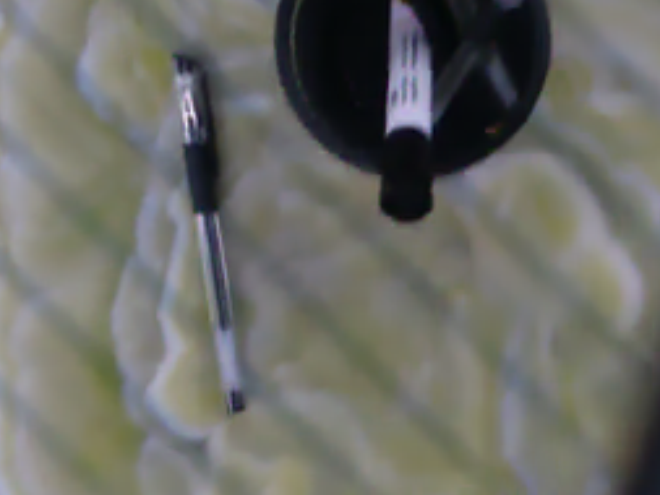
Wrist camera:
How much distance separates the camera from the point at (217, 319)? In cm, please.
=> Depth: 49.8 cm.
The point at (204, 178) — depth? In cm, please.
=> 48.7 cm.
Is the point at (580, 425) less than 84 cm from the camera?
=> yes
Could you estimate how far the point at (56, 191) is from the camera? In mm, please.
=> Maybe 505 mm.
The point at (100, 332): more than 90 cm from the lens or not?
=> no
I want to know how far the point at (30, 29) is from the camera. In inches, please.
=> I'd say 19.7 in.
